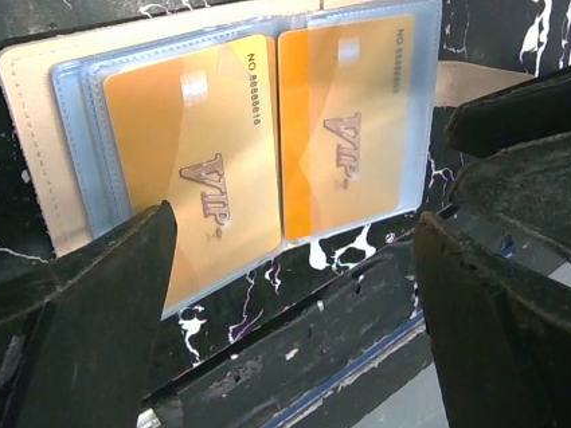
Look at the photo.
1. Is the orange credit card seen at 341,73 to the right of the robot's fingers? True or false?
true
2. The beige card holder seen at 26,63 right of jaws? True or false?
false
3. Is advancing the gripper 30 mm enough to take its fingertips past the orange credit card? True or false?
false
